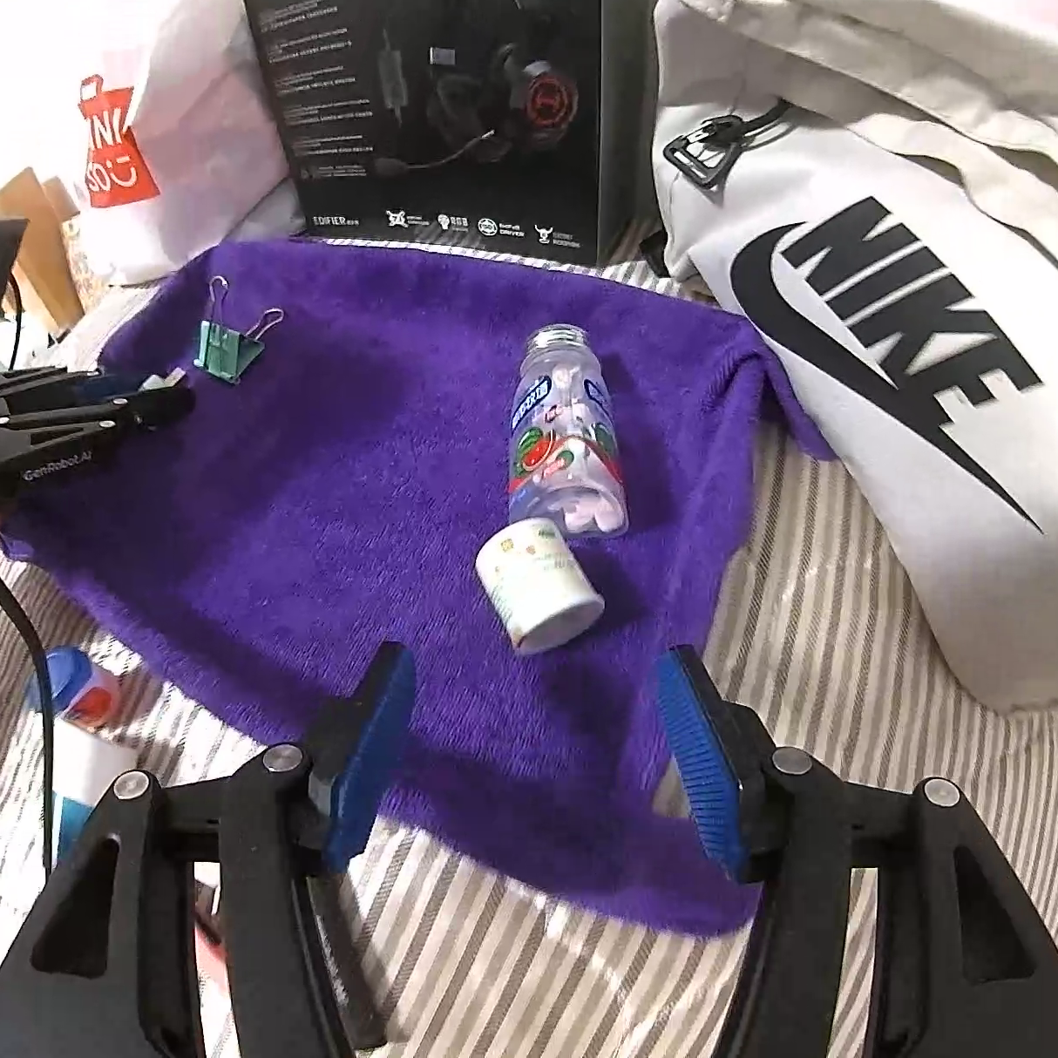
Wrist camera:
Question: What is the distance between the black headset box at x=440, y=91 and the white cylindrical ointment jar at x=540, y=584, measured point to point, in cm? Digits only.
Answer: 24.7

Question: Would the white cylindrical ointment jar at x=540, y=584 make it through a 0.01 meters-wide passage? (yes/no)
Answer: No.

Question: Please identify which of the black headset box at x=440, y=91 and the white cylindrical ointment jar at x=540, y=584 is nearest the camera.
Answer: white cylindrical ointment jar

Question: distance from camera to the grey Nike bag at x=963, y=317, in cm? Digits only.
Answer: 10.8

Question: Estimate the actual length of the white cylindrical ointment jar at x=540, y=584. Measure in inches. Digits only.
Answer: 1.5

